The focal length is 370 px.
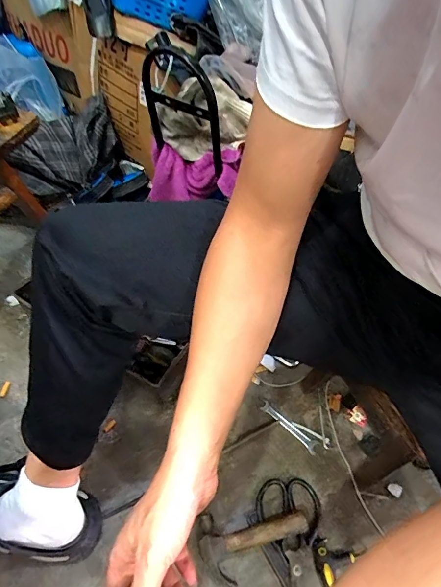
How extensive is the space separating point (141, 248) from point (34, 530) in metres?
0.456

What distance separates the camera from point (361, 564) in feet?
0.922

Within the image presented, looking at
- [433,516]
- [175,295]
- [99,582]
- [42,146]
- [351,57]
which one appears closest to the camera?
[351,57]

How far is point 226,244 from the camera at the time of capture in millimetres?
361

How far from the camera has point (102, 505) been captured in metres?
0.643

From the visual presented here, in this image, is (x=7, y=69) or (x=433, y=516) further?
(x=7, y=69)

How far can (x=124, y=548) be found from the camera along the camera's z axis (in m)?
0.323

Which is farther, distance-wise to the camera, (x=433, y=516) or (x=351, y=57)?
(x=433, y=516)

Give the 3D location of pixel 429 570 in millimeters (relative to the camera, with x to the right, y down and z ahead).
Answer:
(140, 186, 250)

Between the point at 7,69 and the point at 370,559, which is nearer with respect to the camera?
the point at 370,559

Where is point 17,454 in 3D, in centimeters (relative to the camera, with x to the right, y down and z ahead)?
(-37.0, 29.4, 67.9)

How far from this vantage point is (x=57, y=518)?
0.547 meters

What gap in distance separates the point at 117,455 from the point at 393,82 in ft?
2.303

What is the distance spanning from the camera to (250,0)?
25.19 inches

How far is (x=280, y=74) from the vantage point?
26.4 cm

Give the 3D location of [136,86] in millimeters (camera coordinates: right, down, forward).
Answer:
(-193, -474, 854)

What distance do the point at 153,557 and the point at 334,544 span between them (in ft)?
1.494

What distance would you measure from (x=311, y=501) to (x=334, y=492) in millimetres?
48

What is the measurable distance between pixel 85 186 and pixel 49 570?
83.1cm

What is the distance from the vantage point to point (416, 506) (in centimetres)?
65.4

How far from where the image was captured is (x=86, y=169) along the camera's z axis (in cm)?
96.3

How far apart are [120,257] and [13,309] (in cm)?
59.1

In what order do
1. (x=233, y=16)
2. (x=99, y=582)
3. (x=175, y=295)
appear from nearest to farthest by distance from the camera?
1. (x=175, y=295)
2. (x=99, y=582)
3. (x=233, y=16)
